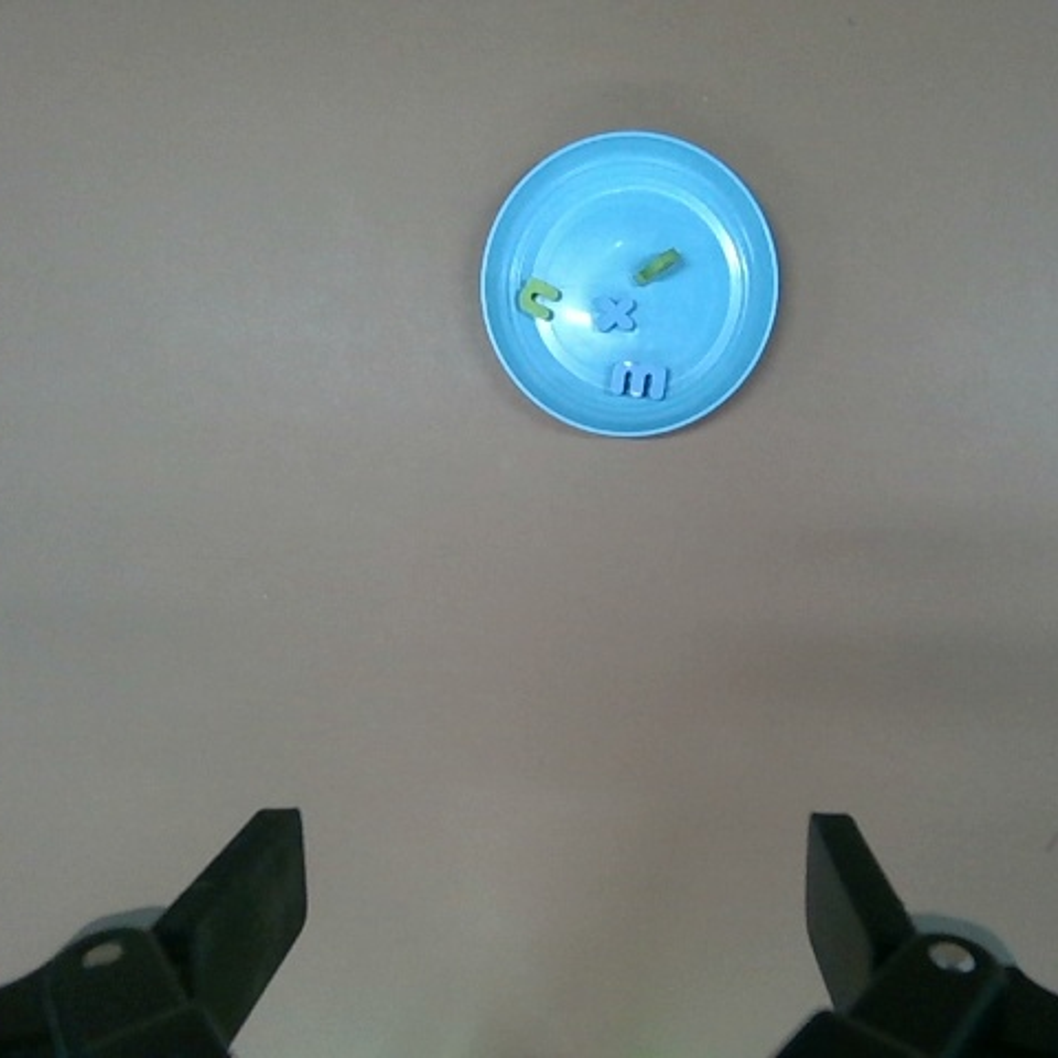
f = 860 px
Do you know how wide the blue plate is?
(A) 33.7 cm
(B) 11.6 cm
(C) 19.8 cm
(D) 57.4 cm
C
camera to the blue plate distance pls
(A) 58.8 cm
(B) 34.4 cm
A
